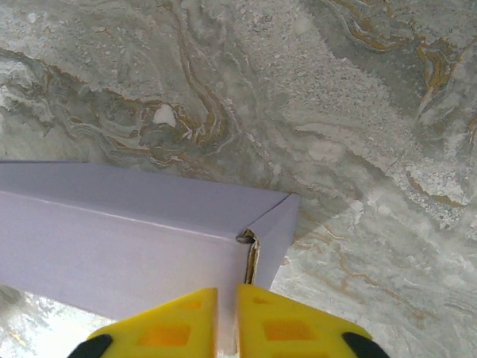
Figure out the three-component gripper-frame offset to the box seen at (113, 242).
left by 4.3 cm, then up by 0.2 cm, then forward by 2.7 cm
